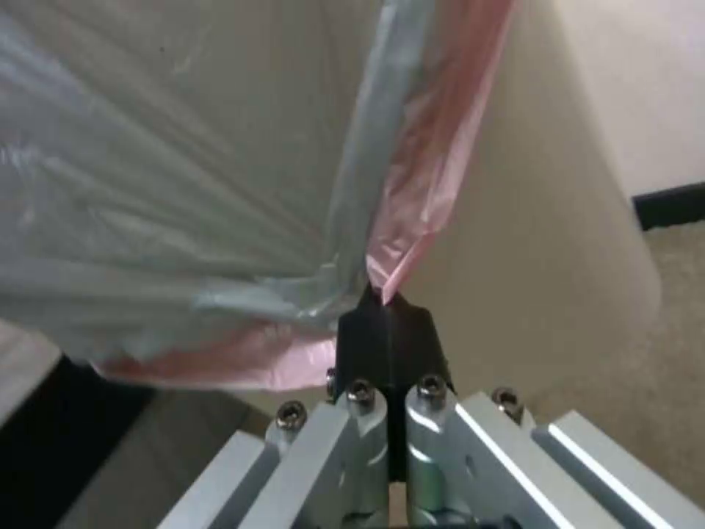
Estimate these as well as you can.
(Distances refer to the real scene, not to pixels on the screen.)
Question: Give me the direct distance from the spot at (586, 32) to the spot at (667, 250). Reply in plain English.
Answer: Around 28.3 cm.

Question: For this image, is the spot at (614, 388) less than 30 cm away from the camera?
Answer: no

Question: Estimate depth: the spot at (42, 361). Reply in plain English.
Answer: The camera is 40.9 cm from the spot at (42, 361).

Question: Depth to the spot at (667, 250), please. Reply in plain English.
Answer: The camera is 54.8 cm from the spot at (667, 250).

